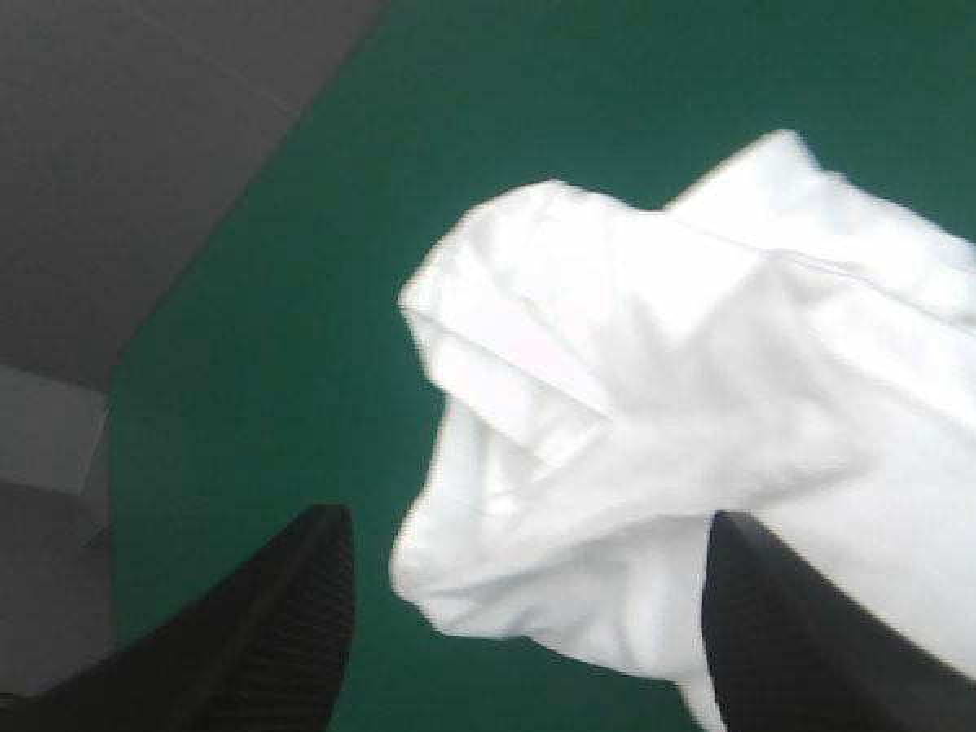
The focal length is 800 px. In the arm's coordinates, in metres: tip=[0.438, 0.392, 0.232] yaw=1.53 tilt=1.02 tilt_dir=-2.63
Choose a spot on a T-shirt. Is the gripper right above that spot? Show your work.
T-shirt: at (685, 442)
Where the gripper would land: (865, 651)
Gap right in the image ≈ -0.012 m
Gap up in the image ≈ 0.043 m
Image right, in the arm's axes = (cos(yaw), sin(yaw)) = (cos(1.53), sin(1.53)) = (0.041, 0.999)
Image up, in the arm's axes = (-sin(yaw), cos(yaw)) = (-0.999, 0.041)
Move = gap right × image right + gap up × image up = -0.012 × (0.041, 0.999) + 0.043 × (-0.999, 0.041) = (-0.043, -0.010) m
New position = tip + move = (0.438, 0.392) + (-0.043, -0.010) = (0.395, 0.382) m
Distance to move = √((-0.043)² + (-0.010)²) = 0.044 m
Lined up (within 0.02 m)? 0.044 ≥ 0.02, so no
